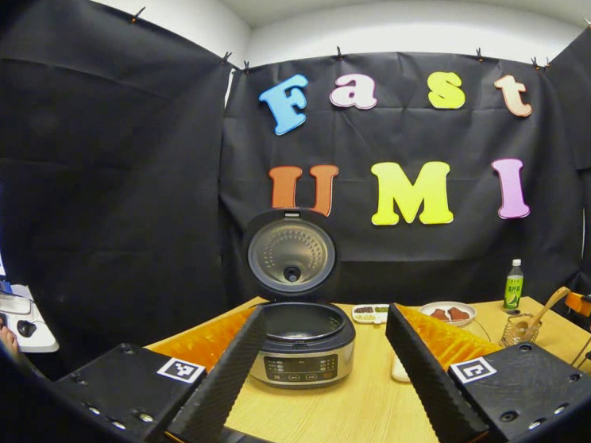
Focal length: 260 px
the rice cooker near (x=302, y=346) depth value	14.5 inches.
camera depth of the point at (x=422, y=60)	36.7 inches.
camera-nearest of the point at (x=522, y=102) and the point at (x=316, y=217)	The point at (x=316, y=217).
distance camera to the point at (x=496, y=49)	32.0 inches.
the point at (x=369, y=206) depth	40.7 inches.
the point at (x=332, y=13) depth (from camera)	59.5 inches.
